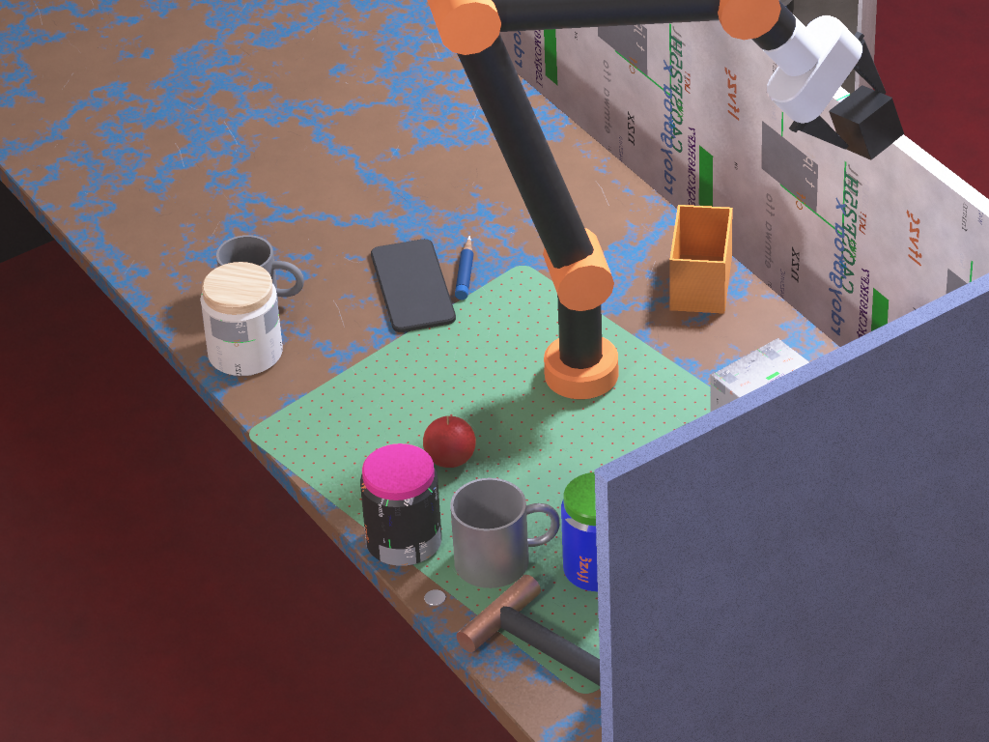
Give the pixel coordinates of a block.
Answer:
[866,122]

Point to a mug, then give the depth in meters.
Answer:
[494, 531], 3.419 meters

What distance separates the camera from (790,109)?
3.48 metres

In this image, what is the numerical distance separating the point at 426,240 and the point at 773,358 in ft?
1.93

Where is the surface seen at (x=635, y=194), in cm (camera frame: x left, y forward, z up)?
(-17.7, 398.4, 22.2)

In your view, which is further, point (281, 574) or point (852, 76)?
point (852, 76)

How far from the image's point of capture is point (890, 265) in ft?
12.40

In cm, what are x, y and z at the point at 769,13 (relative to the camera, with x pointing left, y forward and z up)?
(-29.4, 338.2, 38.3)

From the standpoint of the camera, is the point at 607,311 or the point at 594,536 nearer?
the point at 594,536

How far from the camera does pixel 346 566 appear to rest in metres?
4.42

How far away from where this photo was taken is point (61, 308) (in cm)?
486.1

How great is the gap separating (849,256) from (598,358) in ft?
1.22

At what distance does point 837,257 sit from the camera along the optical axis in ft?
12.72

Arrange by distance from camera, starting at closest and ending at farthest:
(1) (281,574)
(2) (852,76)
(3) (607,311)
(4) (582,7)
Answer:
(4) (582,7) < (3) (607,311) < (1) (281,574) < (2) (852,76)

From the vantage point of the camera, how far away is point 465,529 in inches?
134.98

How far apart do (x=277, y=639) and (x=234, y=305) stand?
2.544ft

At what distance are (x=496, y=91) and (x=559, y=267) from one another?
273 millimetres

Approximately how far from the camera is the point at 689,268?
12.355 feet

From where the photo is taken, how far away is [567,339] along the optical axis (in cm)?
366.5
